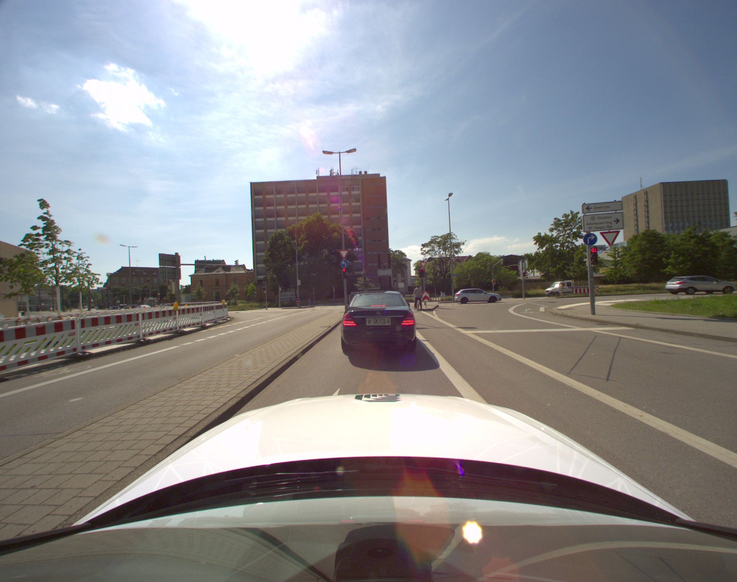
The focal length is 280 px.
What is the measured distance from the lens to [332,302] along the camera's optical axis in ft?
190

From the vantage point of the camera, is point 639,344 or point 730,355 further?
point 639,344

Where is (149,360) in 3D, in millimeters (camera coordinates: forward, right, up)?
(6958, -5669, -1778)

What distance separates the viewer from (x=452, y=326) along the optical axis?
11.4 metres

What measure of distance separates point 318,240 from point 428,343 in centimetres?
5459

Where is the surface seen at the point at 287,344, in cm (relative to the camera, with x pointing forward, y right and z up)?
(734, -230, -146)

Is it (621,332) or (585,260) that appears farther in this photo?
(585,260)

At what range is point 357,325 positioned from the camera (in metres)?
6.13

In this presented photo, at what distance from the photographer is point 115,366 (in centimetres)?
639

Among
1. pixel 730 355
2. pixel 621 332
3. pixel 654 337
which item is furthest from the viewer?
pixel 621 332

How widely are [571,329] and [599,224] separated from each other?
6.30 metres

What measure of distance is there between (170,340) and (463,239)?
243 feet

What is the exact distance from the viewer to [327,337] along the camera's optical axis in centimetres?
900

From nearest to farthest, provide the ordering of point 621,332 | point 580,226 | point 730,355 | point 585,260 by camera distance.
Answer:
point 730,355
point 621,332
point 580,226
point 585,260

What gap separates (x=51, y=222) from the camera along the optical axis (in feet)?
37.9

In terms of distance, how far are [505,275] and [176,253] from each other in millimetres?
50447

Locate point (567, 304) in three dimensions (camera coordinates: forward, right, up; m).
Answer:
(19.41, 13.64, -1.04)

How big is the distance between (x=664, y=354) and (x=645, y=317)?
6949 mm

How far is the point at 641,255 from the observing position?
5289cm

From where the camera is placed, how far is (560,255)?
4933 cm

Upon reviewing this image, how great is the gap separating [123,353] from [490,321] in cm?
1374

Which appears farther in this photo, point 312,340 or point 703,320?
point 703,320

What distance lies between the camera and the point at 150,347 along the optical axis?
29.8ft
